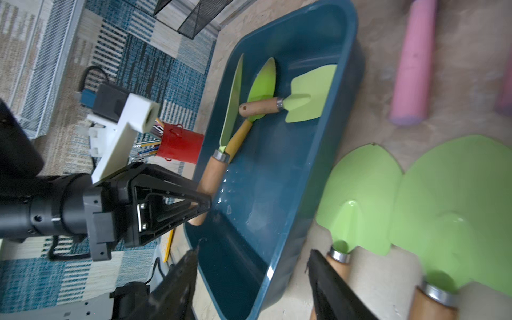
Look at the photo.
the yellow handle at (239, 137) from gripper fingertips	28.0 centimeters
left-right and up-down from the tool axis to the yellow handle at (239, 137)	left 3.1 centimeters, down 3.6 centimeters
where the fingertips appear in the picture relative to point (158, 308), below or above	above
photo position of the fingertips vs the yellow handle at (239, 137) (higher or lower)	lower
